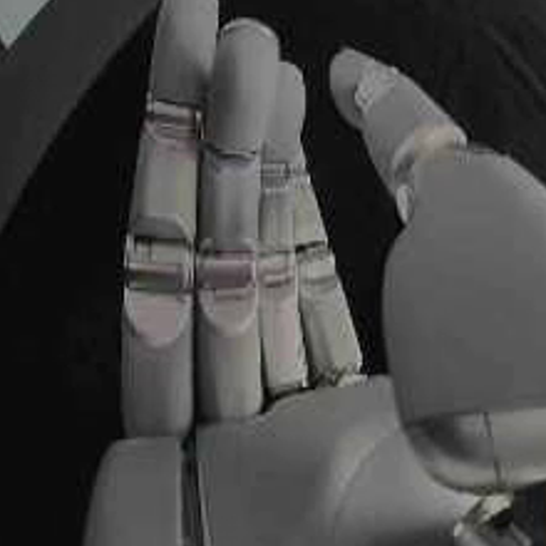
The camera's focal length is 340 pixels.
[request] In the actual world, the spot at pixel <311, 31> is how far from the spot at pixel <420, 31>?
[reply] Somewhere around 10.5 inches.
[request] In the actual world, the spot at pixel <102, 16> is how far from the spot at pixel <440, 73>?
[reply] Somewhere around 26.3 inches.
[request] In the actual world, the spot at pixel <361, 279> is how far from the spot at pixel <487, 38>?
[reply] Somewhere around 25.0 inches.
[request] Give me the depth of the spot at pixel <487, 38>.
[reply] It's roughly 25.0 inches from the lens.
[request] Depth of the spot at pixel <440, 73> from the viewer?
[reply] I'd say 23.8 inches.
[request] What's the camera depth reading for the spot at pixel <527, 33>?
[reply] The spot at pixel <527, 33> sits about 26.2 inches away.
[request] Is the distance from the camera to the spot at pixel <361, 279> greater than the distance to the spot at pixel <102, 16>? Return a boolean.
[reply] True
[request] Give me the range from the camera to the spot at pixel <420, 31>.
[reply] I'd estimate 23.8 inches.
